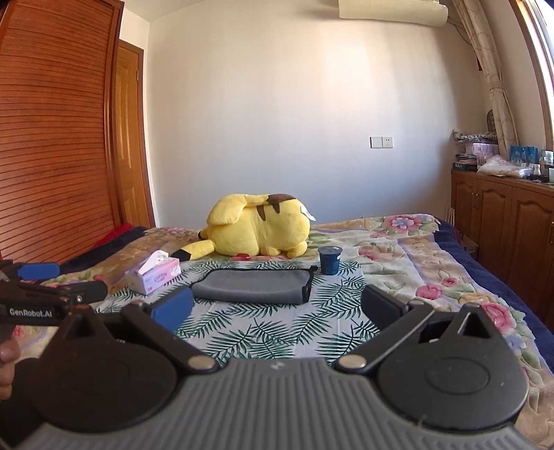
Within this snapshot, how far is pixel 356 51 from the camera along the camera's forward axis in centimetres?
149.2

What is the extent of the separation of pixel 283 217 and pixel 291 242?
9.0cm

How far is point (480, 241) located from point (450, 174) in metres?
0.601

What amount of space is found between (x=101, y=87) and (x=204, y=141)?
3.429 ft

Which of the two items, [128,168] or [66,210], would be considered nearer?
[66,210]

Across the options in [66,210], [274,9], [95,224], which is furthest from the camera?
[274,9]

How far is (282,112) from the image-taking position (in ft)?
5.627

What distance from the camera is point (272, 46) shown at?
158.4 cm

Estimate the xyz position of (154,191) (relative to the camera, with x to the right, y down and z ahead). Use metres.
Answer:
(-1.092, -0.326, 2.056)

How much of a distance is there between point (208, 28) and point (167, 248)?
1.859 m

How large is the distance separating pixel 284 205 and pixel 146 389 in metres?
0.859

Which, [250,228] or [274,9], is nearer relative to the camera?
[250,228]

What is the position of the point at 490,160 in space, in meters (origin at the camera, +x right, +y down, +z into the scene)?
(1.293, -0.415, 1.126)

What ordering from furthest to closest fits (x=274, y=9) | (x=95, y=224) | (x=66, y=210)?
(x=274, y=9) > (x=95, y=224) > (x=66, y=210)

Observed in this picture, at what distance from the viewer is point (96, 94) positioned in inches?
32.96

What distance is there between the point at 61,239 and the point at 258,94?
5.183 feet

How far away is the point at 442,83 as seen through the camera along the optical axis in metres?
1.417

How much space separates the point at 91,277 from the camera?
2.206 ft

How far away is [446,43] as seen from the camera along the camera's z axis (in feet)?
4.248

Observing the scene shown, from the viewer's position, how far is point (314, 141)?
5.690ft

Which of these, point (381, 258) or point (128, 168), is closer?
point (381, 258)

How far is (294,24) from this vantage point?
1.501m

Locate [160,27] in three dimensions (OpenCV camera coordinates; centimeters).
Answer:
(-110.2, -187.8, 164.2)
